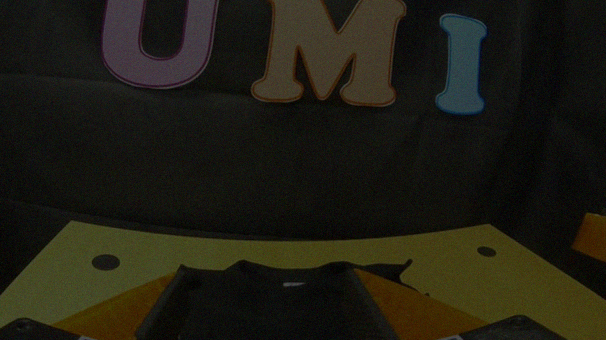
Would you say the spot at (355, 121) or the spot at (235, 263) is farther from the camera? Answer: The spot at (355, 121).
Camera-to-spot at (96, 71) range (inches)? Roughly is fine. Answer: Approx. 21 inches.
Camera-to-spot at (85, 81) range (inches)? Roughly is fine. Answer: Approx. 21 inches.
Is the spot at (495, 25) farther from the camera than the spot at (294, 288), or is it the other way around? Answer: The spot at (495, 25).
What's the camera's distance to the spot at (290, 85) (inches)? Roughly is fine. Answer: Approx. 25 inches.
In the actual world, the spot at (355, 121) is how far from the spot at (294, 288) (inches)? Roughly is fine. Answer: Approx. 16 inches.
